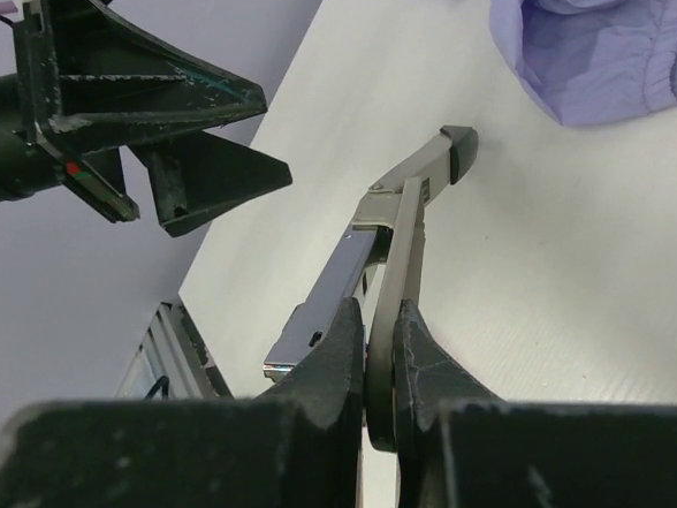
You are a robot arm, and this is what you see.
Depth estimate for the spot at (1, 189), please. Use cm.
25 cm
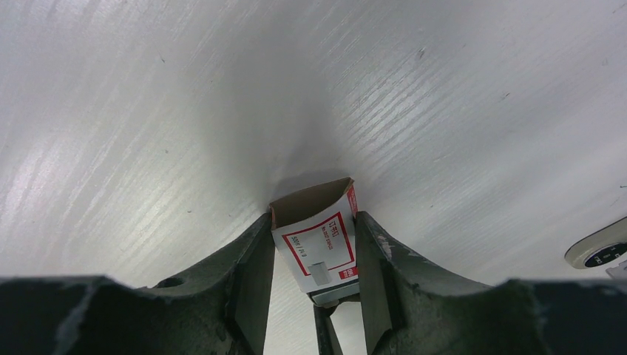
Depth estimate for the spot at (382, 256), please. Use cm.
9 cm
